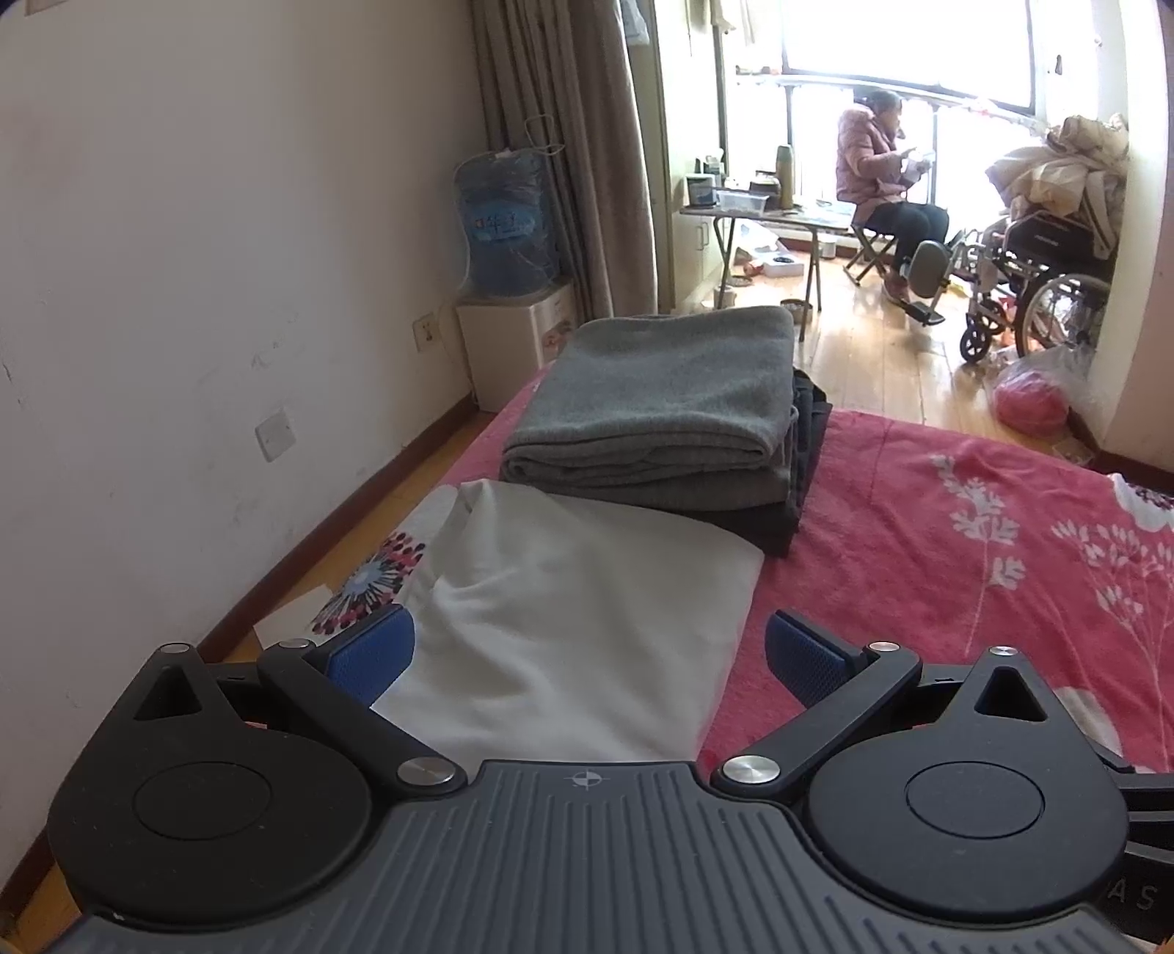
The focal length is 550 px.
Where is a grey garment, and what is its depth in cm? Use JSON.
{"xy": [650, 412], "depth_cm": 36.9}
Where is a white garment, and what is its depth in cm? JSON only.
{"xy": [577, 630], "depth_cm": 28.2}
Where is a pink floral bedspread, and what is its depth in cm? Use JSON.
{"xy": [947, 544], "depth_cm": 37.8}
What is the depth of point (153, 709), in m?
0.066
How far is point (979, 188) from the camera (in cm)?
198.7
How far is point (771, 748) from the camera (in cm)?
6.7
